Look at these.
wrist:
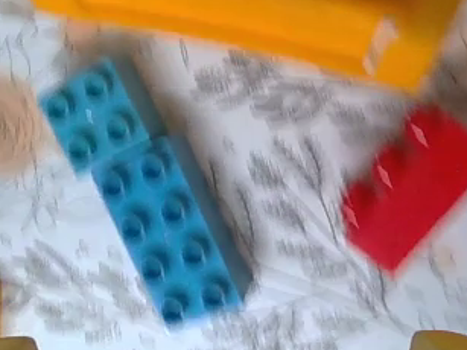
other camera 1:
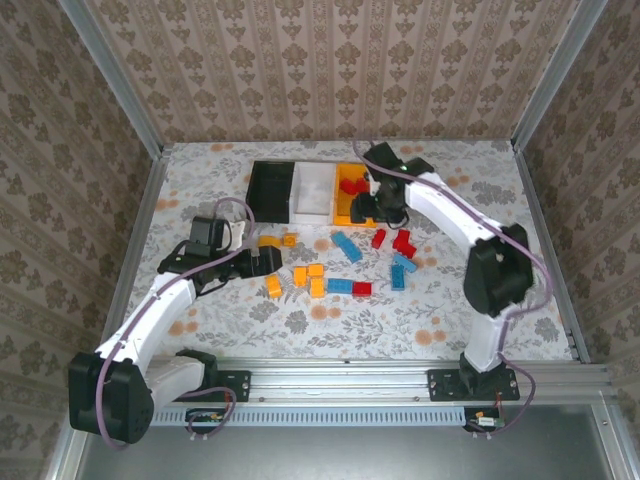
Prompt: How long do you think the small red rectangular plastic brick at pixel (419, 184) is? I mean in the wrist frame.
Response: 4.7 cm

